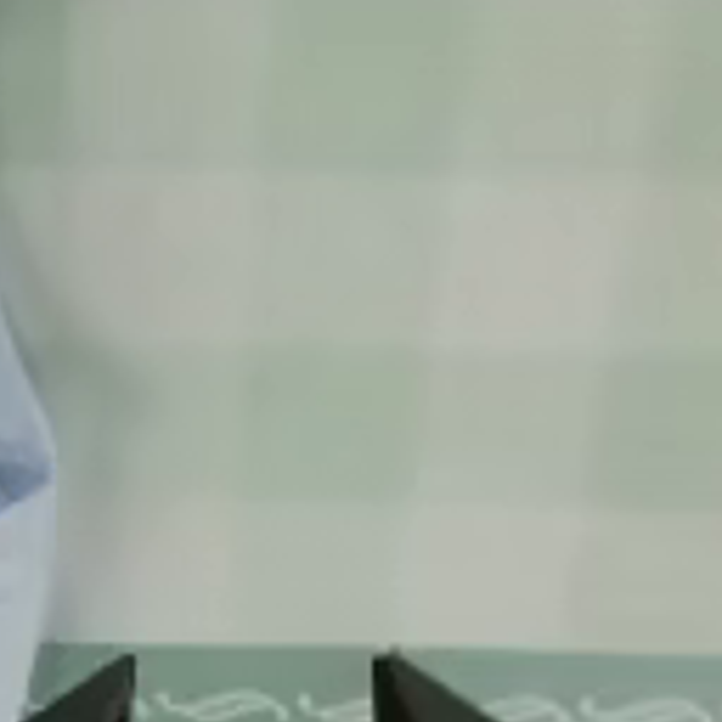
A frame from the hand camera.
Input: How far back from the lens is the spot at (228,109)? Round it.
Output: 11 in
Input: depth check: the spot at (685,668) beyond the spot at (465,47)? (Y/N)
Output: Y
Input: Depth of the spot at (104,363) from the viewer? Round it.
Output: 11 in
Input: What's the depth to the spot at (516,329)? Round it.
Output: 12 in
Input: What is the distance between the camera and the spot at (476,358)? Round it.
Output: 12 in
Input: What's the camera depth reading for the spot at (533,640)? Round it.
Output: 13 in
